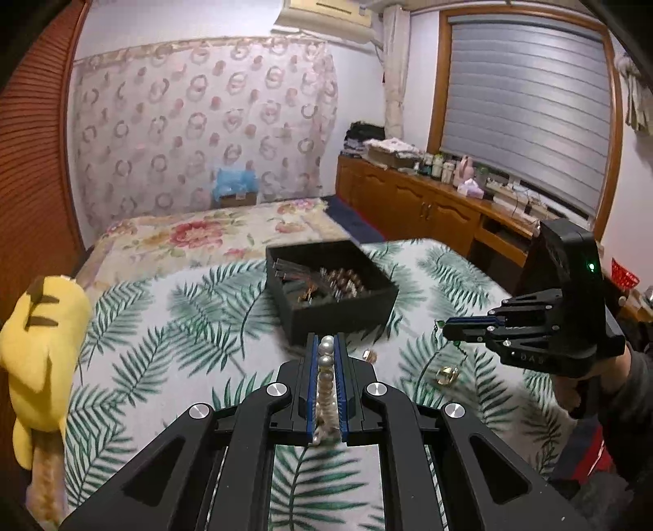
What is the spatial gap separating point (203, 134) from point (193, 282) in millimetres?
1859

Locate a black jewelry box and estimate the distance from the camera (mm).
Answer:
[347,319], 270 mm

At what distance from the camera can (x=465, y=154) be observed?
1556 mm

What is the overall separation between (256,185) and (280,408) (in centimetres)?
211.2

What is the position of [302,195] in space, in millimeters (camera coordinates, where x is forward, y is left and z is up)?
(2228, 221, 755)

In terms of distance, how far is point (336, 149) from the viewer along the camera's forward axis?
7.143 ft

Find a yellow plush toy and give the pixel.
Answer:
(41, 347)

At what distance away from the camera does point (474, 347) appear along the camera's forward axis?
0.282 metres

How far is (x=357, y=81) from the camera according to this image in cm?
182.8

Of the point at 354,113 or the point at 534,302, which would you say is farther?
the point at 354,113

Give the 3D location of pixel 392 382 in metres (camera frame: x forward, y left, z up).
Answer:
(0.236, -0.068, -0.107)

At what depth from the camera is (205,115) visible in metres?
1.499

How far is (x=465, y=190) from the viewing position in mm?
1302

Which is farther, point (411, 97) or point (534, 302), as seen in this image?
point (411, 97)

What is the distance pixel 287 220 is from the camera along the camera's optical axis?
1.299m

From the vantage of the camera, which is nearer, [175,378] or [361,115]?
[175,378]

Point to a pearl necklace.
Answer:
(325, 367)

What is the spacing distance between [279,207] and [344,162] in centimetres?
110.2

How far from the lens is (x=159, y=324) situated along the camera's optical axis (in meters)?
0.259

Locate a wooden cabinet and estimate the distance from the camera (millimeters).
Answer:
(408, 196), 1609 millimeters

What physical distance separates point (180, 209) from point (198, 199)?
17.8 centimetres
